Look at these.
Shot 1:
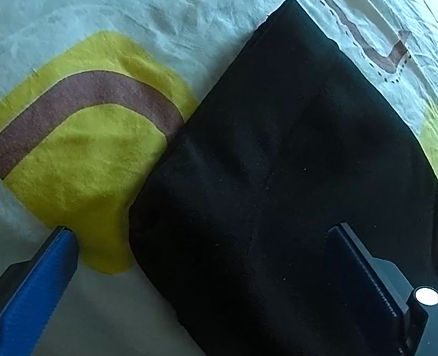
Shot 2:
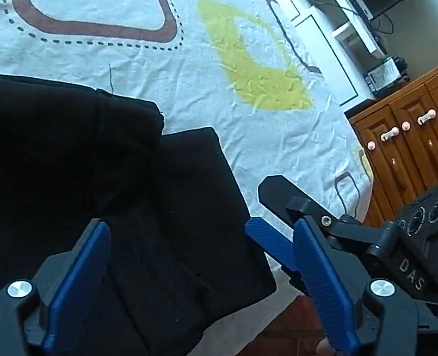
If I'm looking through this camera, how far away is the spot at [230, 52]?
17.0 inches

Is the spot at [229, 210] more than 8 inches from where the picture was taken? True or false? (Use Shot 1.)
False

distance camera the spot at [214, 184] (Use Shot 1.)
4.5 inches

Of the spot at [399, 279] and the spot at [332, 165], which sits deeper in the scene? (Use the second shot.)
The spot at [332, 165]

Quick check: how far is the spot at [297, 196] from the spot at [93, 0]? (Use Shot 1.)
4.7 inches

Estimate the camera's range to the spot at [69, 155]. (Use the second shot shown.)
7.1 inches

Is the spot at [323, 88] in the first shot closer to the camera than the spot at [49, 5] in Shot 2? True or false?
True

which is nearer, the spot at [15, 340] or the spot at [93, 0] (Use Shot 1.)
The spot at [15, 340]

